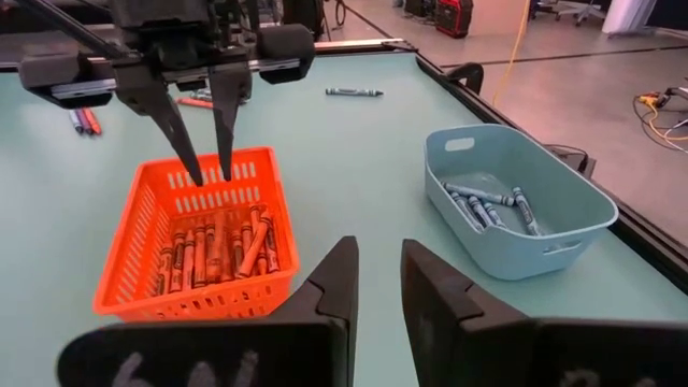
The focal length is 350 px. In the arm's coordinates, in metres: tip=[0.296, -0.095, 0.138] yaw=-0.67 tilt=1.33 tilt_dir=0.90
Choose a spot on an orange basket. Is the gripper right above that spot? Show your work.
Orange basket: pixel (166, 200)
Spot straight below the gripper: below the picture
Gap right in the picture ≈ -0.171 m
Gap up in the picture ≈ 0.168 m
Picture right, in the arm's axes = (cos(yaw), sin(yaw)) = (cos(-0.67), sin(-0.67)) = (0.784, -0.621)
Picture up, in the arm's axes = (-sin(yaw), cos(yaw)) = (0.621, 0.784)
Move = gap right × picture right + gap up × picture up = -0.171 × (0.784, -0.621) + 0.168 × (0.621, 0.784) = (-0.030, 0.238) m
Goal = tip + move = (0.296, -0.095) + (-0.030, 0.238) = (0.266, 0.143) m
Distance to move = √((-0.030)² + 0.238²) = 0.240 m
Lined up (within 0.02 m)? 0.240 ≥ 0.02, so no
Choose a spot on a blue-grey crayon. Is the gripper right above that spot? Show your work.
Blue-grey crayon: pixel (500, 199)
Spot straight below the gripper: below the picture
Gap right in the picture ≈ 0.137 m
Gap up in the picture ≈ 0.198 m
Picture right, in the arm's axes = (cos(yaw), sin(yaw)) = (cos(-0.67), sin(-0.67)) = (0.784, -0.621)
Picture up, in the arm's axes = (-sin(yaw), cos(yaw)) = (0.621, 0.784)
Move = gap right × picture right + gap up × picture up = 0.137 × (0.784, -0.621) + 0.198 × (0.621, 0.784) = (0.230, 0.070) m
Goal = tip + move = (0.296, -0.095) + (0.230, 0.070) = (0.526, -0.025) m
Distance to move = √(0.230² + 0.070²) = 0.240 m
Lined up (within 0.02 m)? 0.240 ≥ 0.02, so no
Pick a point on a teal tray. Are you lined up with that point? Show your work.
Teal tray: pixel (486, 157)
Spot straight below the gripper: below the picture
Gap right in the picture ≈ 0.132 m
Gap up in the picture ≈ 0.244 m
Picture right, in the arm's axes = (cos(yaw), sin(yaw)) = (cos(-0.67), sin(-0.67)) = (0.784, -0.621)
Picture up, in the arm's axes = (-sin(yaw), cos(yaw)) = (0.621, 0.784)
Move = gap right × picture right + gap up × picture up = 0.132 × (0.784, -0.621) + 0.244 × (0.621, 0.784) = (0.255, 0.109) m
Goal = tip + move = (0.296, -0.095) + (0.255, 0.109) = (0.551, 0.014) m
Distance to move = √(0.255² + 0.109²) = 0.277 m
Lined up (within 0.02 m)? 0.277 ≥ 0.02, so no
